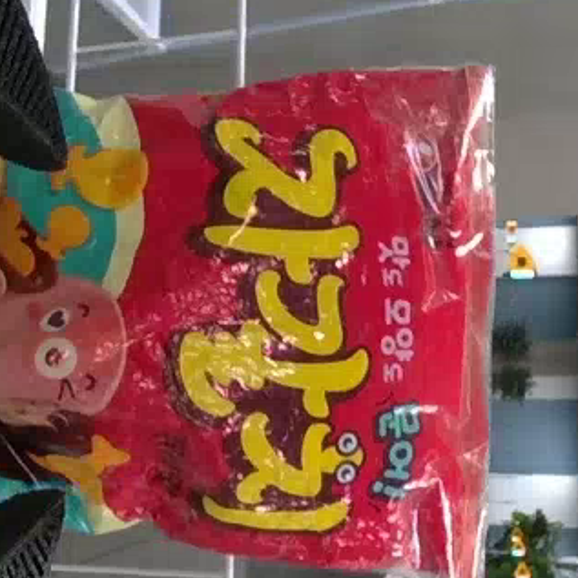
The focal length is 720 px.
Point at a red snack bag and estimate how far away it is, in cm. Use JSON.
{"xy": [216, 330], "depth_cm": 19.5}
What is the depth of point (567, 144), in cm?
147.0
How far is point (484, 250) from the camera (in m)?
0.242
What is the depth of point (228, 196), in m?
0.201
